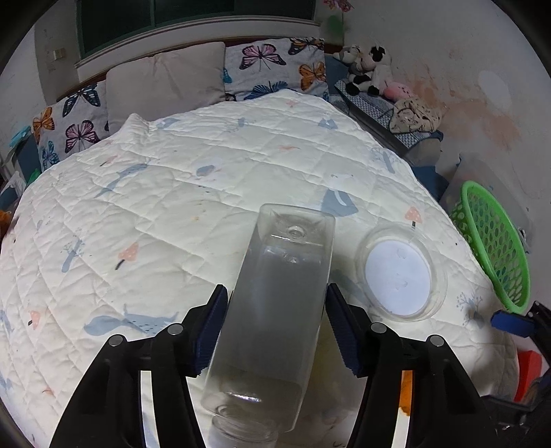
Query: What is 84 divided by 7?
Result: 12
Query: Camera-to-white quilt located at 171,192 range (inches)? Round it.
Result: 8 inches
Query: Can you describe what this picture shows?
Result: Black gripper fingers are around a clear plastic bottle above a bed with a white patterned cover, with cushions and soft toys at the far side.
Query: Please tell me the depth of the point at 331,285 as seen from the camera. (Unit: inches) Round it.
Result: 4 inches
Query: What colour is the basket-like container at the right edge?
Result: green
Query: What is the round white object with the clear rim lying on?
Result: the bed cover
